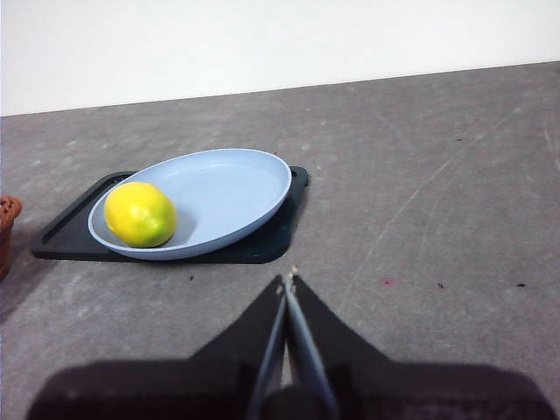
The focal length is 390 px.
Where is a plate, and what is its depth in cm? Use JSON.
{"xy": [226, 192], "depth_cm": 42.6}
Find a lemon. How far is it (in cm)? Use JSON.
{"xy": [141, 216], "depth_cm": 32.8}
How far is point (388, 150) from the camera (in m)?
0.48
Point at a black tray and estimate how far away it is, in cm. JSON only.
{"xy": [65, 240], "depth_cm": 40.4}
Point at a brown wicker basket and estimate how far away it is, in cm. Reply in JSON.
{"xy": [10, 205], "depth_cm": 35.8}
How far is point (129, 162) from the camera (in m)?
0.57
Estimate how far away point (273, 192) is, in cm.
39.7
